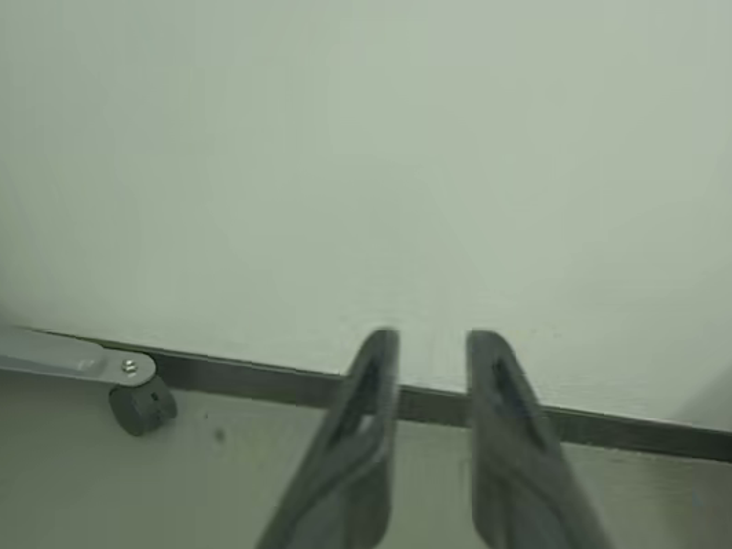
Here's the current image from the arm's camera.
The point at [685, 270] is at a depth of 66.1 centimeters.
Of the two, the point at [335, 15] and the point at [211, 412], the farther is the point at [211, 412].
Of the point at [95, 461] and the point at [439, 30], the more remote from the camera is the point at [95, 461].
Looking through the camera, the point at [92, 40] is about 56.4 centimeters away.
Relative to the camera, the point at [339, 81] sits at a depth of 57.5 centimeters.
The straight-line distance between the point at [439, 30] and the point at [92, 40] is 27.7 centimeters.
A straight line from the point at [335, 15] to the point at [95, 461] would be 47.4 centimeters long.
